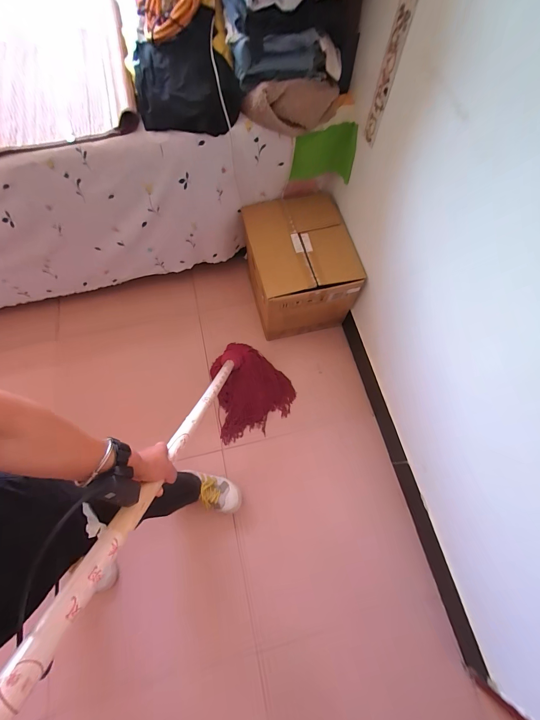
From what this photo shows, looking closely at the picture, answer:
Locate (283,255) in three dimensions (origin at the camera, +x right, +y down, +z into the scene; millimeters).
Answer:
(46, -367, 1022)

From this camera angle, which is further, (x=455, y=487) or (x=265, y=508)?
(x=265, y=508)

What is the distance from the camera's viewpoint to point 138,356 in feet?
4.18

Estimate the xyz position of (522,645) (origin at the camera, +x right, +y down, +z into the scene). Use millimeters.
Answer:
(626, 709, 724)

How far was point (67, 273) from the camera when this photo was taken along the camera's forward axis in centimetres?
113.4

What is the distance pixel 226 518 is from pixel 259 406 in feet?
1.72

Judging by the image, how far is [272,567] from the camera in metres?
1.12

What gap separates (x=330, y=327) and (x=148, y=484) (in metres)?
0.96

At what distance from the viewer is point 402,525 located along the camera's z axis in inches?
41.73

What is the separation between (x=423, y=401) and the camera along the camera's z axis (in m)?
1.07

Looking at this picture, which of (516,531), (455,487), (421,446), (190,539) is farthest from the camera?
(190,539)

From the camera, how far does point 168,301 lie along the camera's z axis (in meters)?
1.27

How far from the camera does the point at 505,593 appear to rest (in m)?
0.79

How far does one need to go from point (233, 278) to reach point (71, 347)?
74.8cm

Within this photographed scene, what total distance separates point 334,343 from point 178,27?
1.04m

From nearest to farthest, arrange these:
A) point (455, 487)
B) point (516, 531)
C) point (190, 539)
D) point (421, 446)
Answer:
point (516, 531), point (455, 487), point (421, 446), point (190, 539)

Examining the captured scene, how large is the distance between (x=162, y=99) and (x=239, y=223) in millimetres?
439

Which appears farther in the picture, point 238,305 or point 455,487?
point 238,305

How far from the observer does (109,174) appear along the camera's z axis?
0.86m

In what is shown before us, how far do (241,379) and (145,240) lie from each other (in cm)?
63.1

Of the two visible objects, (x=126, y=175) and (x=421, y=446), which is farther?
(x=421, y=446)

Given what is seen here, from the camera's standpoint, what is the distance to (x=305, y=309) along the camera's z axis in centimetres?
106.9

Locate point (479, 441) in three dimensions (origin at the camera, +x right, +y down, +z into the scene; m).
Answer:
(0.686, 0.266, 0.956)
